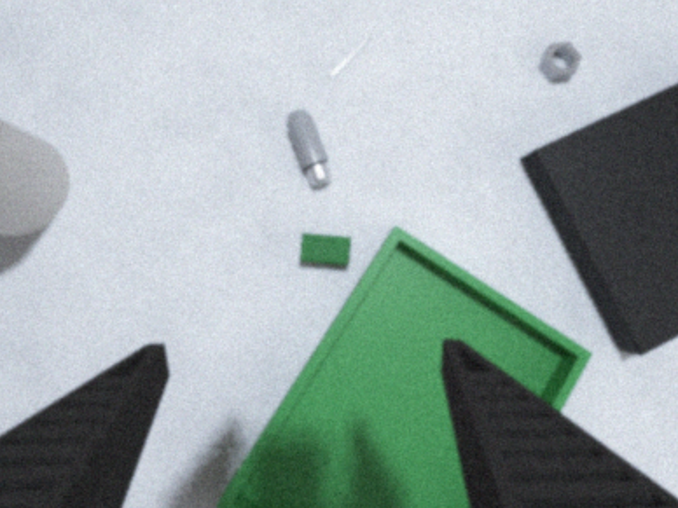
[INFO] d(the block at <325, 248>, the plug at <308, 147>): 0.072 metres
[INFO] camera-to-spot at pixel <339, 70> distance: 0.385 metres
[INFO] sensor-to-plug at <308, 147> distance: 0.364 metres
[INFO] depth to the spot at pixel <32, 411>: 0.372 metres
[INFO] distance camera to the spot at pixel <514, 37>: 0.392 metres
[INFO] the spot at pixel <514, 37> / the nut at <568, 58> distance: 0.044 metres
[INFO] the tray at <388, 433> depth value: 0.376 metres
